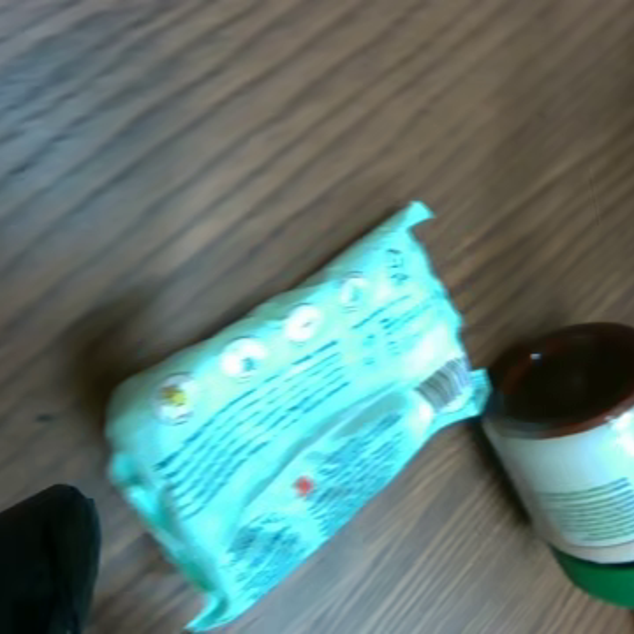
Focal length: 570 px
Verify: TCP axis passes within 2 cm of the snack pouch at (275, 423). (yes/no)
No.
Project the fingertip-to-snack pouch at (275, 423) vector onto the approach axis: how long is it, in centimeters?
The snack pouch at (275, 423): 6.1 cm.
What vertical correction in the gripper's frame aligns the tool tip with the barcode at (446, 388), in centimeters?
It's 3.4 cm down.
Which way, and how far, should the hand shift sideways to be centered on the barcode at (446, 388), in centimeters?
It's 2.8 cm right.
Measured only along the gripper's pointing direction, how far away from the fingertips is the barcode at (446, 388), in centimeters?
Estimated 9.2 cm.
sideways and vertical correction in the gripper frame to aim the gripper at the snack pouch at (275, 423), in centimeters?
Shift 2.4 cm left and 2.6 cm down.
